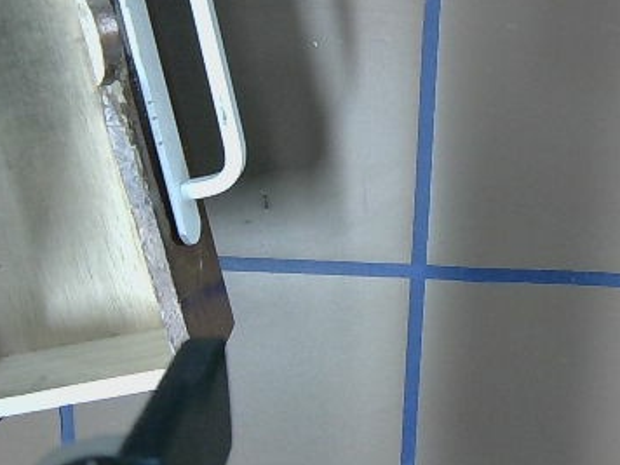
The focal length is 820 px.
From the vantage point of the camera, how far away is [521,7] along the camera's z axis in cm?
46.2

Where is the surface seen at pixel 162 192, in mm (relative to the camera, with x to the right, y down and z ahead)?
(-62, -18, 360)

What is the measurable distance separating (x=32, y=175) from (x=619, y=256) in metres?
0.349

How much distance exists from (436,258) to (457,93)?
0.108 metres

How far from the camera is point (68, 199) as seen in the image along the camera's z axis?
0.441 meters

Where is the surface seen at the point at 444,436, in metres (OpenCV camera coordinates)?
(0.092, 0.138, 0.561)

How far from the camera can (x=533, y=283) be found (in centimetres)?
51.9

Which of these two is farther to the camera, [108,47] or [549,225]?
[549,225]

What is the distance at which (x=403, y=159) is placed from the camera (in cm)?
50.1

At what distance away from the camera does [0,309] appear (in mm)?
467

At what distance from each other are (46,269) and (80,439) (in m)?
0.179

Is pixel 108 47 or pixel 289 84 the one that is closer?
pixel 108 47

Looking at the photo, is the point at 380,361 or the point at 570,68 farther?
the point at 380,361

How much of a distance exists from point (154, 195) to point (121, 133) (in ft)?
0.098

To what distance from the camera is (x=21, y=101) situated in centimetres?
42.8

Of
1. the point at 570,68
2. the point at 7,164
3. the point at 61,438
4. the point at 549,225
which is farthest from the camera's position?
the point at 61,438

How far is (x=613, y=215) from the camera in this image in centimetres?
49.8

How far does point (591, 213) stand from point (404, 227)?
0.388ft

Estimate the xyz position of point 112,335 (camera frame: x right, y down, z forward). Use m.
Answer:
(-0.105, 0.054, 0.462)

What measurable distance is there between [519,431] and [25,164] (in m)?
0.353

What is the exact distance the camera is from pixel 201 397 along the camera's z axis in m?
0.129

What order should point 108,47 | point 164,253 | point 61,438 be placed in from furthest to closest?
point 61,438 > point 164,253 > point 108,47

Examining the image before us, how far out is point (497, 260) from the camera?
1.694 ft
